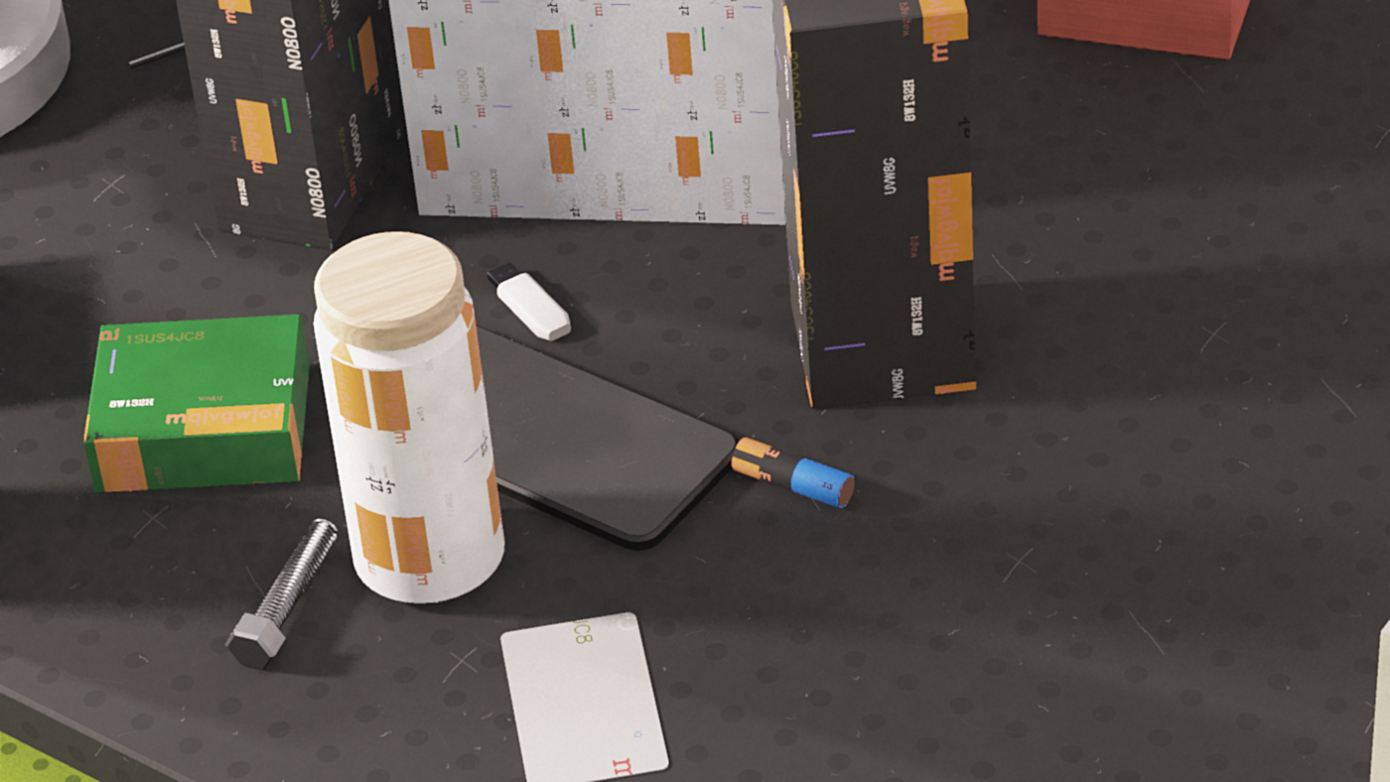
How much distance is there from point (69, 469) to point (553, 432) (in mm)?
203

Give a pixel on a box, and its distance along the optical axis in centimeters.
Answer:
[878, 195], 160.2 centimeters

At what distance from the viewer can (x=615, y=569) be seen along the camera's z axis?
1611 mm

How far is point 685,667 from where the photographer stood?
5.144 feet

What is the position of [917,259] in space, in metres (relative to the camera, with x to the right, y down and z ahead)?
(0.090, -0.053, 1.626)

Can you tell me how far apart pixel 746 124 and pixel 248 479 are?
265 millimetres

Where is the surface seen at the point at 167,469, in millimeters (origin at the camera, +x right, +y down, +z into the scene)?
(-217, 33, 1656)

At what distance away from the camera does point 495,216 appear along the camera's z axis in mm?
1782

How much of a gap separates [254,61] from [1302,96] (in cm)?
47.2

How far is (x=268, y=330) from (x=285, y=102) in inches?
4.07

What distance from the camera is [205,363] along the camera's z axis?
1676 mm

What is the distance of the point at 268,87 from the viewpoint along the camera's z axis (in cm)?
171.9

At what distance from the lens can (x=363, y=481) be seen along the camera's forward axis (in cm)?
155.9

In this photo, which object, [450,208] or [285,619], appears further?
[450,208]

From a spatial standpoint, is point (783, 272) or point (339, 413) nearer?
point (339, 413)

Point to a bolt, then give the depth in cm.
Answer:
(281, 599), 159.1 cm

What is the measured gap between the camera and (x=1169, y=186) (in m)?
1.77

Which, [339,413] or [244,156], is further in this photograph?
[244,156]

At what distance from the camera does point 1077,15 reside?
184.0 centimetres
